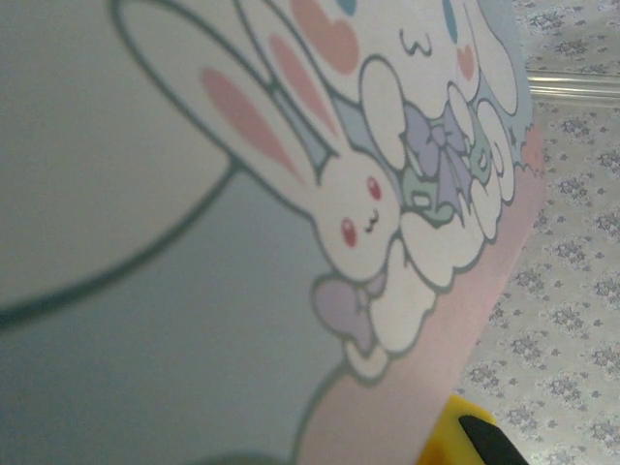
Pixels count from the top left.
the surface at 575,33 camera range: 22.8 in
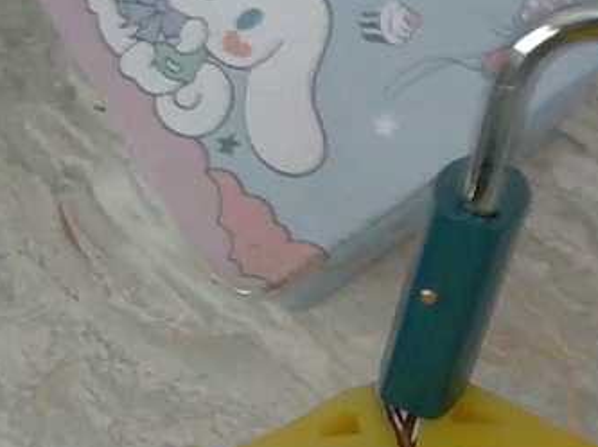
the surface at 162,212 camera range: 10.5 in
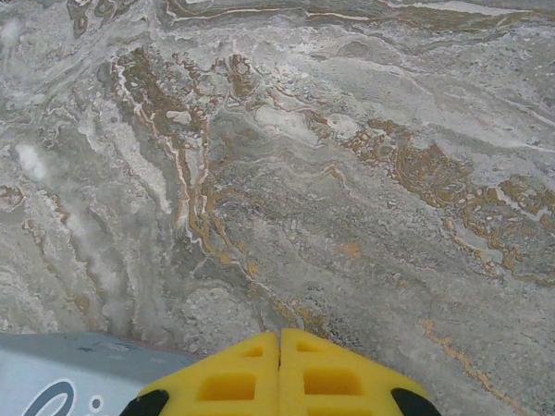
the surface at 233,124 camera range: 8.0 in
